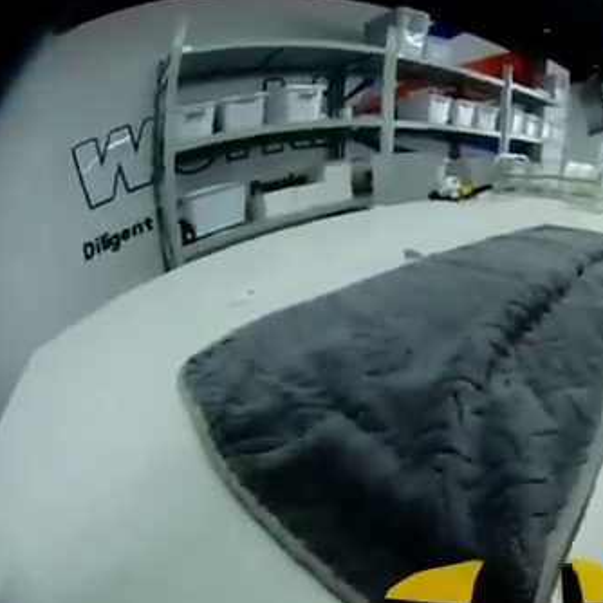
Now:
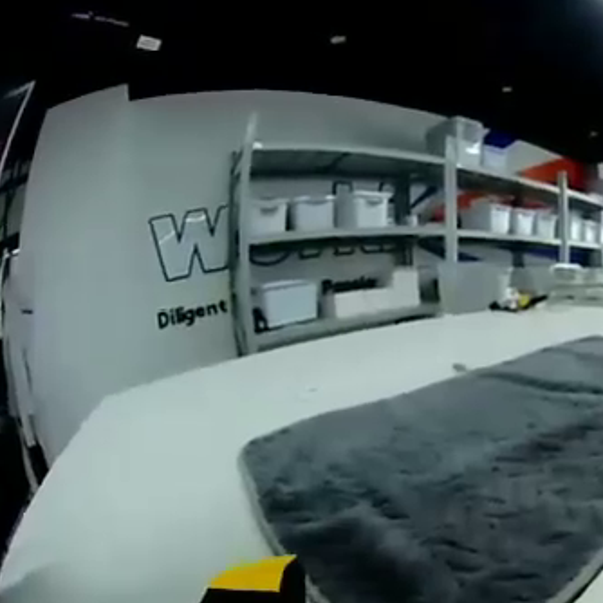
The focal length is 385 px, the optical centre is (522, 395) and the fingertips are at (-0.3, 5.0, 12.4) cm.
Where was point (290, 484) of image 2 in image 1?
[243, 403]
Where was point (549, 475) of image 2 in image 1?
[517, 365]
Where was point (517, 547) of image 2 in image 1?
[508, 450]
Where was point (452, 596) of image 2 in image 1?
[468, 524]
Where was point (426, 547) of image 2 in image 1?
[422, 464]
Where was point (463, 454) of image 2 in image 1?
[434, 346]
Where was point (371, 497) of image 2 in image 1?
[341, 408]
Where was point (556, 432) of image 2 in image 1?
[521, 318]
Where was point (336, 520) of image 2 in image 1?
[308, 444]
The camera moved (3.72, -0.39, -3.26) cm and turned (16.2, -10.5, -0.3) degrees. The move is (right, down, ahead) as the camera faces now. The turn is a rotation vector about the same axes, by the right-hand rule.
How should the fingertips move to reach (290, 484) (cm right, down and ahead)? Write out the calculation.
Match in image 1: (243, 403)
Lens distortion: too large to triangulate
Estimated depth ≈ 24.8 cm
Right of the camera ≈ -17.7 cm
Down from the camera ≈ 6.8 cm
From the fingertips = (right, down, depth) − fingertips = (-17.7, 6.8, 24.8) − (-0.3, 5.0, 12.4) = (-17.4, 1.8, 12.4) cm
Would the fingertips close on that exact spot? no
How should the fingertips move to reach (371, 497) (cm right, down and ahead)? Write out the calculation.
Match in image 1: (341, 408)
Lens distortion: large, but it has little effect on this depth
Corrected for the turn = (341, 408) rotated by (-16.2, 10.5, 0.3) degrees = (415, 516)
Disparity in x = 415 − 371 = 44 px
Pixels from centre = 415 − 522 = -107 px
Depth = (focal length × move right − pixels from centre × move ahead) / disparity = (385 × 3.72 − (-107) × (-3.26)) / 44 = (1432.2 − 348.82) / 44 = 1083.38 / 44 = 24.6 cm
Right of the camera ≈ -10.5 cm
Down from the camera ≈ 7.1 cm
From the fingertips = (right, down, depth) − fingertips = (-10.5, 7.1, 24.6) − (-0.3, 5.0, 12.4) = (-10.2, 2.1, 12.2) cm
Would the fingertips close on that exact spot? no
